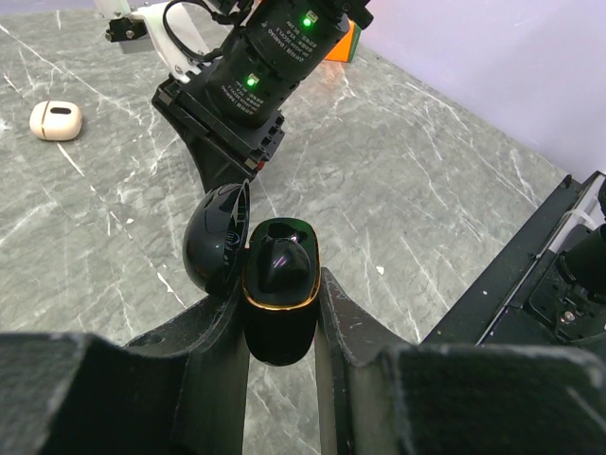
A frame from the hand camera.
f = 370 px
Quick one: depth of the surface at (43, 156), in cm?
37.2 cm

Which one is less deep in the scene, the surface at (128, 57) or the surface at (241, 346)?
The surface at (241, 346)

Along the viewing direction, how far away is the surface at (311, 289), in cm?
11.0 cm

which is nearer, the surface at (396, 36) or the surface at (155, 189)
The surface at (155, 189)

